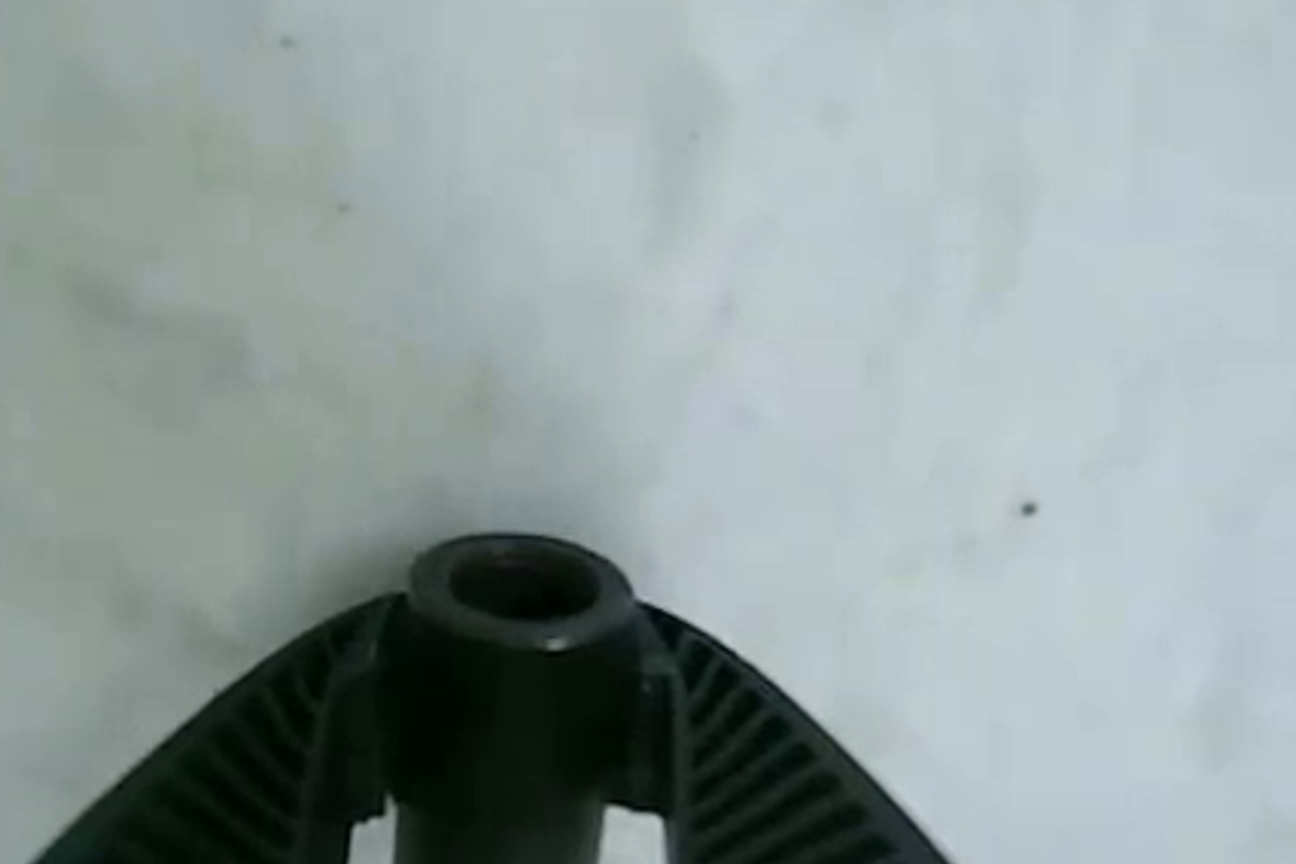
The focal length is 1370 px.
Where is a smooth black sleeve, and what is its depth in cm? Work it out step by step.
Position in the image: (497, 819)
Edges: (387, 759), (625, 759)
Apparent size = 625 − 387 = 238 px
Physical size ≈ 2.1 cm
Depth = focal length × physical size ÷ apparent size = 1370 × 2.1 ÷ 238 = 12.1 cm
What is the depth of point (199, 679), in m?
0.132
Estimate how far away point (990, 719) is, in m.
0.140
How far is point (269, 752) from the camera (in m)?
0.109
